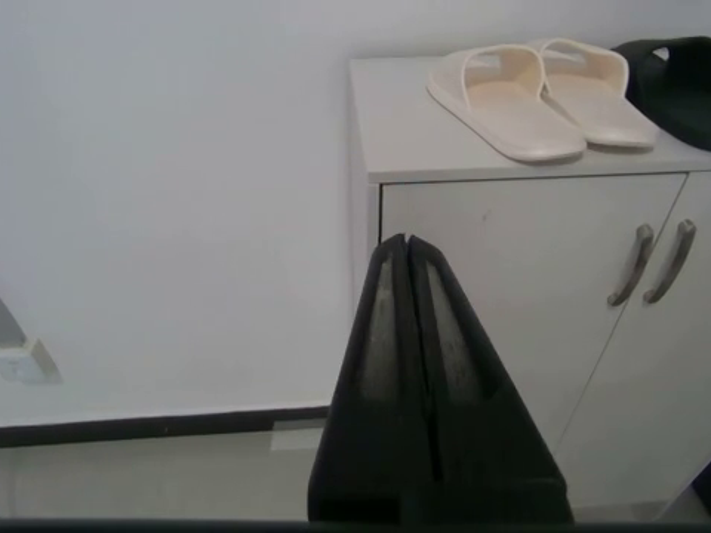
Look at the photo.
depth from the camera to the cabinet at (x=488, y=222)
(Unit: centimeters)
42.4 cm

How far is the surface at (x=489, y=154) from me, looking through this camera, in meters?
0.405 m

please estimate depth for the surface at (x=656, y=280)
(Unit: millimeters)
490 mm

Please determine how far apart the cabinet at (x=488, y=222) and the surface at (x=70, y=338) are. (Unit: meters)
0.809 m

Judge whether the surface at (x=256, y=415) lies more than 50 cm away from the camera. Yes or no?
Yes

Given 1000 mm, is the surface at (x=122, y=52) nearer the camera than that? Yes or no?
Yes

